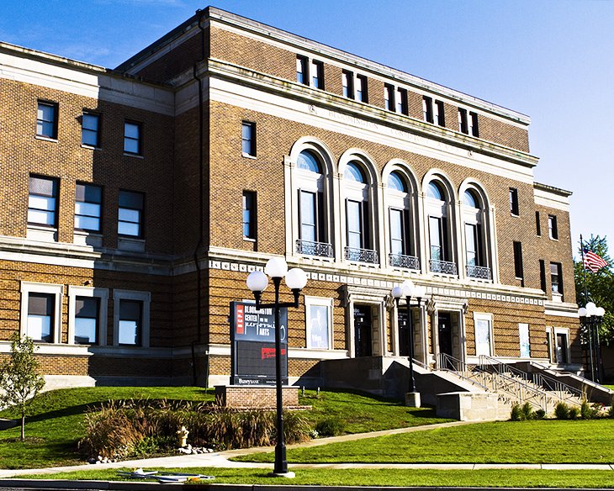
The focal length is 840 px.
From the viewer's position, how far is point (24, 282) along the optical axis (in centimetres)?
3195

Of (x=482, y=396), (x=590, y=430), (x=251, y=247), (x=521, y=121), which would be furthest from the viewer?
(x=521, y=121)

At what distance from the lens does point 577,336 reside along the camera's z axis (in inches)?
2293

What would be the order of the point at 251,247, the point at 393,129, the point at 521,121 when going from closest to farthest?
the point at 251,247, the point at 393,129, the point at 521,121

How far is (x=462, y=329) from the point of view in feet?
143

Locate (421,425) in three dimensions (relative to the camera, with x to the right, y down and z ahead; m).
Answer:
(3.86, 6.03, 28.22)

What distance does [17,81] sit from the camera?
109 feet

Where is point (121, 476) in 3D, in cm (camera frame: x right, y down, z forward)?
(-389, 484, 1762)

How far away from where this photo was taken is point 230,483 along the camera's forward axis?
16.1 metres

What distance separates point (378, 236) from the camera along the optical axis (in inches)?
1603

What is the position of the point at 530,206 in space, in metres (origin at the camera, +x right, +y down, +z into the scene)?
(13.38, -2.34, 50.34)

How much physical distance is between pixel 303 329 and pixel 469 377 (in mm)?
8253

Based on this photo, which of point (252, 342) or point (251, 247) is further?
point (251, 247)

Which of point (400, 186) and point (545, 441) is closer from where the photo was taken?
point (545, 441)

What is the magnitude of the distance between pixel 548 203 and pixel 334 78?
24.4 metres

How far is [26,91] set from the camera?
109 ft

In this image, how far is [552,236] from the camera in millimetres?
58844

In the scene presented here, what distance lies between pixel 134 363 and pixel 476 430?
15129 mm

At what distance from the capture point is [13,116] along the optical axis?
1293 inches

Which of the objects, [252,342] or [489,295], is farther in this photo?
[489,295]

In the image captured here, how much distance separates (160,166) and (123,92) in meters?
3.51

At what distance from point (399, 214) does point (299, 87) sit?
875cm

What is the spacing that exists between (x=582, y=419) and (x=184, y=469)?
659 inches
